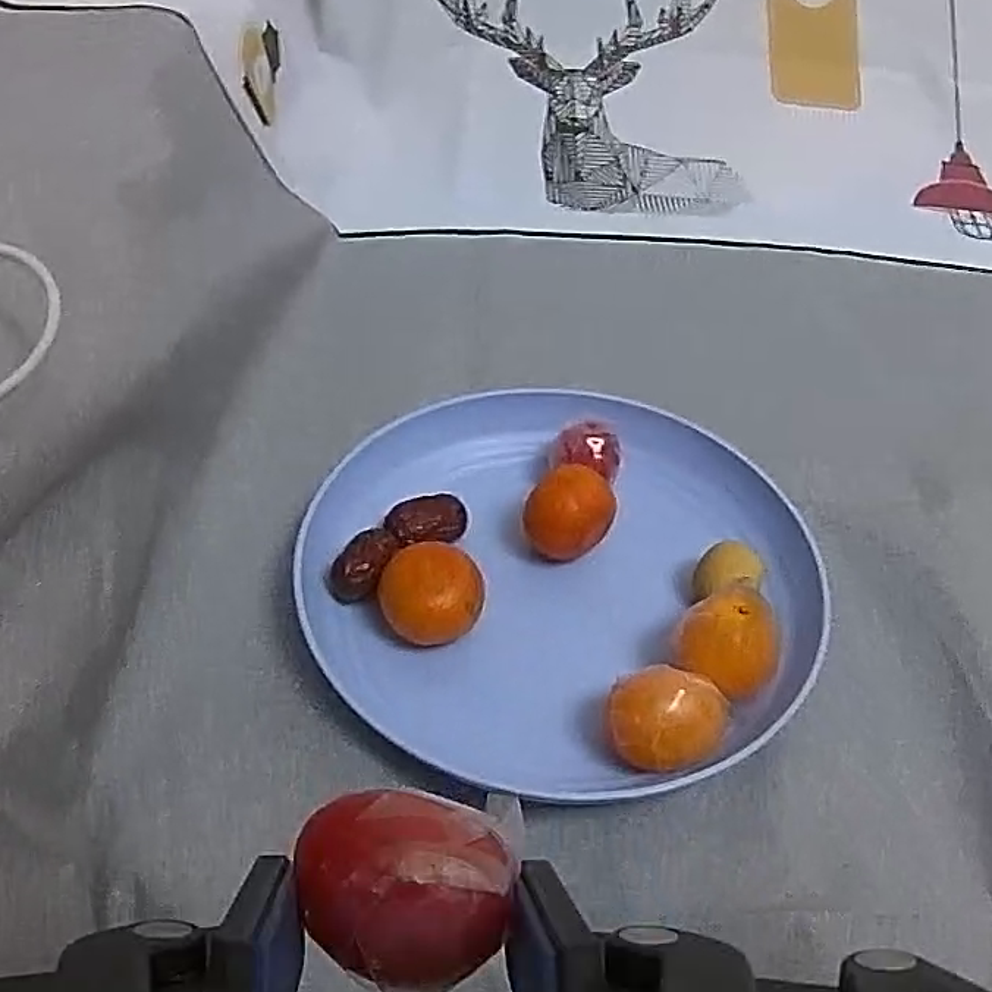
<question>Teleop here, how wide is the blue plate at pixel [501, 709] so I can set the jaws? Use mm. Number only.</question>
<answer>199</answer>
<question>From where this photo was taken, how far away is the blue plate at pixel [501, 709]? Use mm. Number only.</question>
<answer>384</answer>
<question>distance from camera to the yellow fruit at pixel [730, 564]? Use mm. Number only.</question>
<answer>401</answer>
